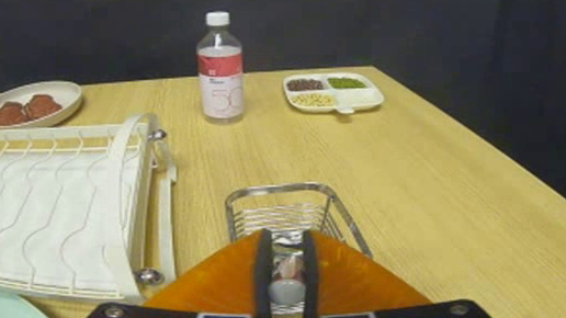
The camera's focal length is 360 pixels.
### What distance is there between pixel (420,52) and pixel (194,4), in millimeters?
Straight line: 506 millimeters.

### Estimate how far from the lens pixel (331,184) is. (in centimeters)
Looks like 36.8 centimeters.

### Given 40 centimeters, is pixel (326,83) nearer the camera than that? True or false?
False

